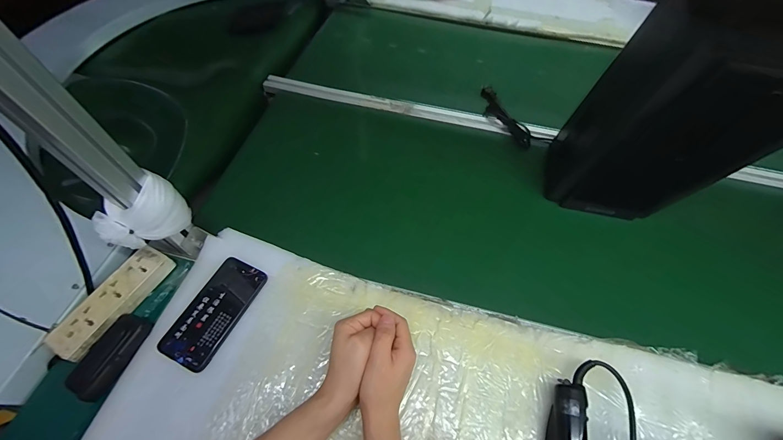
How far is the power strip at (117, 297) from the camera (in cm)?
48.2
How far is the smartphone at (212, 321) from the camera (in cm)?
48.6
